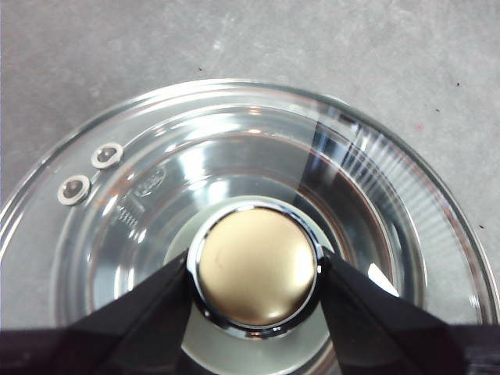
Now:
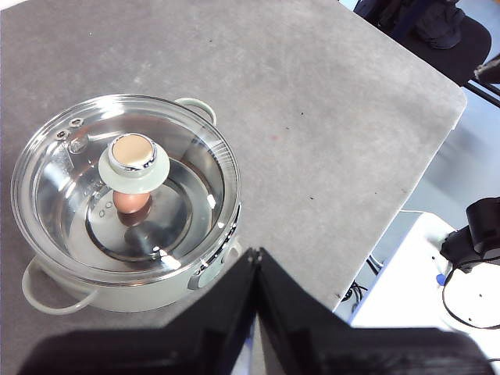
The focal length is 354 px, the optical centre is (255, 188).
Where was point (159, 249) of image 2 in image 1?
hidden
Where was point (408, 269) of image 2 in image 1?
out of view
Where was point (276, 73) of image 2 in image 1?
[414, 20]
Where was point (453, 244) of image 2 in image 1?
out of view
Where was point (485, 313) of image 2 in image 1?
out of view
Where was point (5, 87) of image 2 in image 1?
[41, 67]
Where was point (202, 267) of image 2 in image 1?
out of view
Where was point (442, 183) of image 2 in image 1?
out of view
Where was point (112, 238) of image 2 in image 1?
hidden
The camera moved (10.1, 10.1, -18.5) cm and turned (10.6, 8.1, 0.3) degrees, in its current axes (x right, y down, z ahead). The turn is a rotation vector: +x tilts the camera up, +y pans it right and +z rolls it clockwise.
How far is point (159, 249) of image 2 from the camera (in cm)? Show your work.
Match in image 1: hidden, so can't triangulate
Depth by eye ≈ 46.8 cm
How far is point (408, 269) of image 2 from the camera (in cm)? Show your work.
Match in image 1: out of view, so can't triangulate
Depth by eye ≈ 57.9 cm
